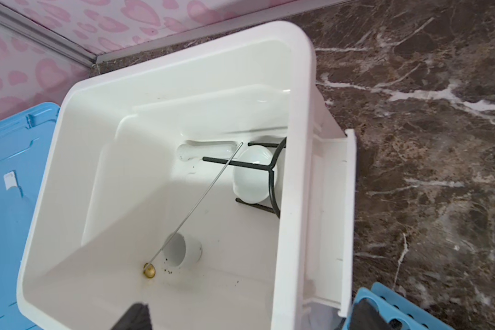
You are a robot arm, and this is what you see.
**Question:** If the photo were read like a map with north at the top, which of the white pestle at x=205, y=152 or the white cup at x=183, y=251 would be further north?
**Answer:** the white pestle

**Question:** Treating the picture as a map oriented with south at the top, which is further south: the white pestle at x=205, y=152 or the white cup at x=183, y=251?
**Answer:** the white pestle

